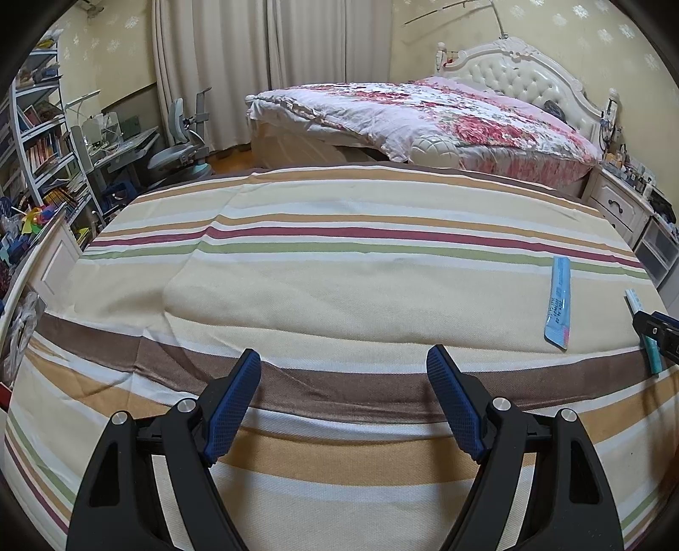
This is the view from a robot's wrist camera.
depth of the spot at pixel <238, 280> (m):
0.171
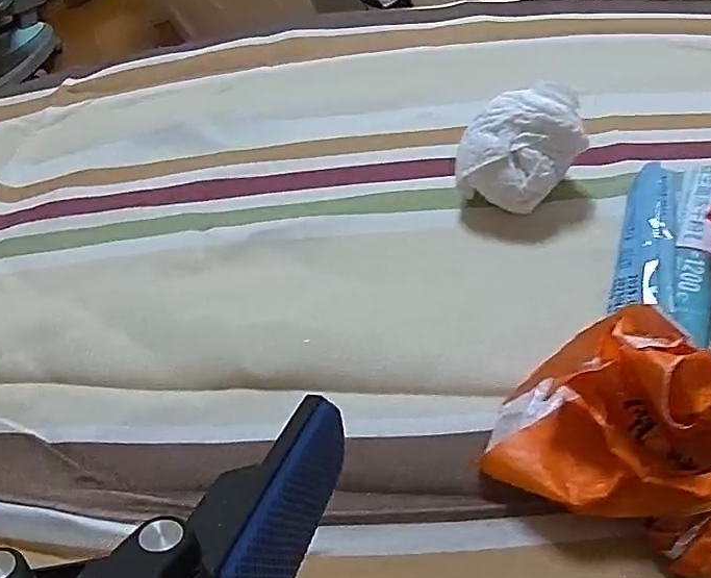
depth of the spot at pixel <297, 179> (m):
0.259
